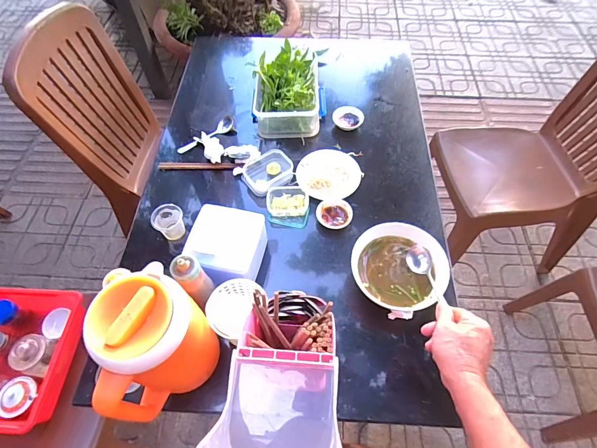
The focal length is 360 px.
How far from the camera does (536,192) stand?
109.7 cm

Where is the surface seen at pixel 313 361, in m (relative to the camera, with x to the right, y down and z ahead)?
(0.016, 0.150, 0.392)

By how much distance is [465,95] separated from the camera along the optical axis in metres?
1.867

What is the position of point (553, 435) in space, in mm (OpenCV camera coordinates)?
(797, 660, 1117)

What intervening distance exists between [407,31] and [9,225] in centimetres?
227.1

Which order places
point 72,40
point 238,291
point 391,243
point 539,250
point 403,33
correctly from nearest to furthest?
point 238,291 → point 391,243 → point 72,40 → point 539,250 → point 403,33

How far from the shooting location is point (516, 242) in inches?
58.06

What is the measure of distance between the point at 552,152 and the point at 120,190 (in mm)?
1364

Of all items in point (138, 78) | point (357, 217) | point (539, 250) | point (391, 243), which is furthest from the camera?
point (138, 78)

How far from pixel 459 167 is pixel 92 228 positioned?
1.452m

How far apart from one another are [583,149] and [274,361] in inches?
46.70

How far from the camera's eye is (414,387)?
0.620 metres

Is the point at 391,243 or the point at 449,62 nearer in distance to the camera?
the point at 391,243

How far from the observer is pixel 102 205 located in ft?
5.115

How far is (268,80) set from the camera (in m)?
0.902

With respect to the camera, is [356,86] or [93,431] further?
[356,86]

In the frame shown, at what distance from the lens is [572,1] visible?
2.126 metres

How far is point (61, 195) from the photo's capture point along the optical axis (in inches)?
63.70

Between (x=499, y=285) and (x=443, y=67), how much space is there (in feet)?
4.038

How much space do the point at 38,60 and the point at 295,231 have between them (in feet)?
2.351

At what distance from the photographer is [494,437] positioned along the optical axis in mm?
391

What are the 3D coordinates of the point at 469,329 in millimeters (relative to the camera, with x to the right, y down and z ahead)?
(233, 143, 485)

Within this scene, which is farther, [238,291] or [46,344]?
[46,344]
